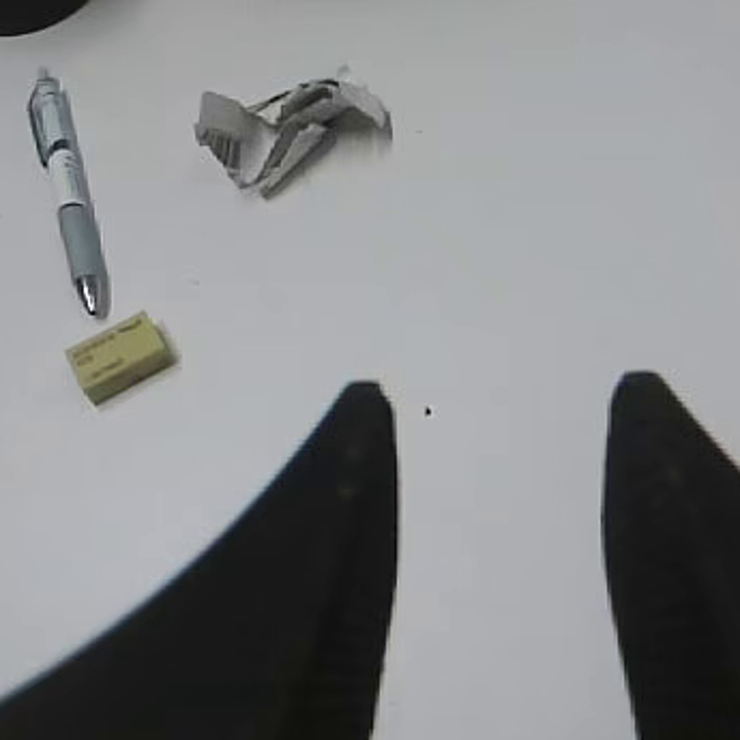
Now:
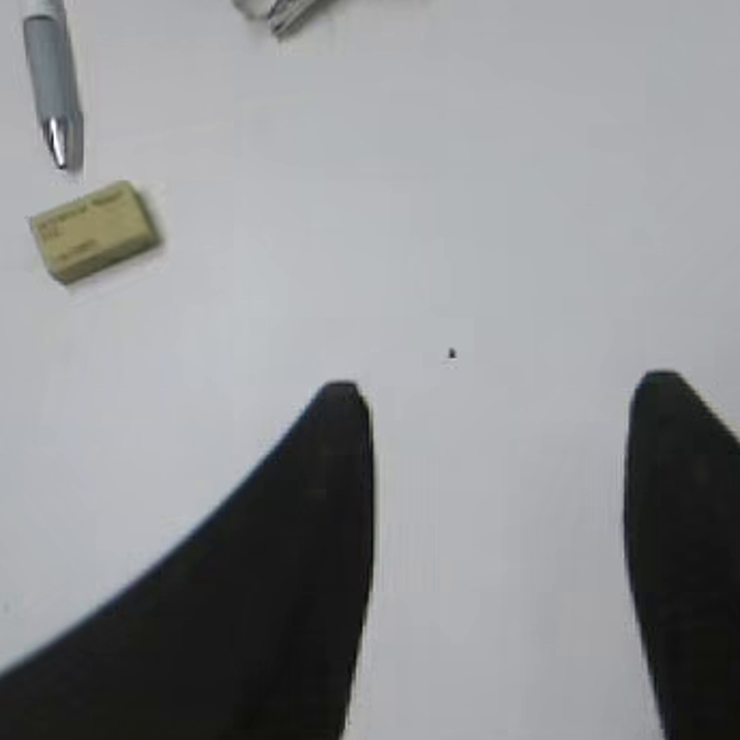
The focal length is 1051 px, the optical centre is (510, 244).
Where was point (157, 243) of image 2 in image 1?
[172, 363]
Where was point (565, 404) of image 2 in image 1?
[535, 441]
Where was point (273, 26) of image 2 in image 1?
[261, 189]
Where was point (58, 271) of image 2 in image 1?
[91, 388]
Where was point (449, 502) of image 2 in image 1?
[442, 536]
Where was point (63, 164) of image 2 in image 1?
[93, 310]
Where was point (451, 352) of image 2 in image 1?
[430, 410]
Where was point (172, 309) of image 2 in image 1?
[188, 412]
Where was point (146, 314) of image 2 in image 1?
[166, 418]
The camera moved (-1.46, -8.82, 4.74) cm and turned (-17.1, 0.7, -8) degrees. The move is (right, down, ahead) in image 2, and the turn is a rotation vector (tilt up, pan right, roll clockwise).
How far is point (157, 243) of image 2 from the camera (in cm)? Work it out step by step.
In image 1: (172, 363)
Lens distortion: small
With the camera's turn undone = (172, 363) rotated by (17.1, -0.7, 8) degrees = (160, -3)
Shift in y = -3 - 243 = -246 px
Pixels from centre = -3 - 244 = -247 px
Depth = (focal length × move down - pixels from centre × move ahead) / shift = (1051 × (-8.82) - (-247) × 4.74) / (-246) = (-9269.82 - (-1170.78)) / (-246) = -8099.04 / (-246) = 32.9 cm
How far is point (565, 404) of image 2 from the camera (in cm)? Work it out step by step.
In image 1: (535, 441)
Lens distortion: small
With the camera's turn undone = (535, 441) rotated by (17.1, -0.7, 8) degrees = (516, 126)
Shift in y = 126 - 404 = -278 px
Pixels from centre = 126 - 244 = -118 px
Depth = (focal length × move down - pixels from centre × move ahead) / shift = (1051 × (-8.82) - (-118) × 4.74) / (-278) = (-9269.82 - (-559.32)) / (-278) = -8710.5 / (-278) = 31.3 cm
